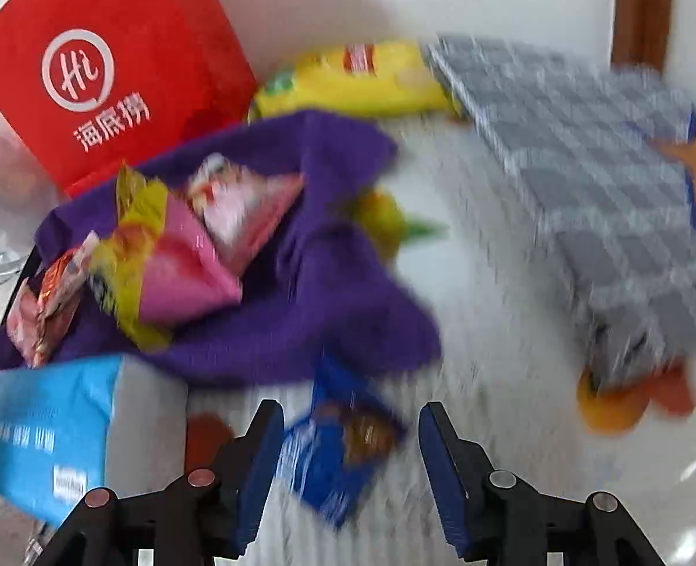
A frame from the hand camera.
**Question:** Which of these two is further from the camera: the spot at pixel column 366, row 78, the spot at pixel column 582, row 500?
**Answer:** The spot at pixel column 366, row 78

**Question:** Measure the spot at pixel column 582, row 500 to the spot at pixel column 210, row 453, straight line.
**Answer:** Around 18.2cm

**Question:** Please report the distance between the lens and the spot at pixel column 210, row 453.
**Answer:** Around 16.1cm

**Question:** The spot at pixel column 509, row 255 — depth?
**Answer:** Around 18.9cm

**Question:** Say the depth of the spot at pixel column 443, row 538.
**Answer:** Around 11.8cm

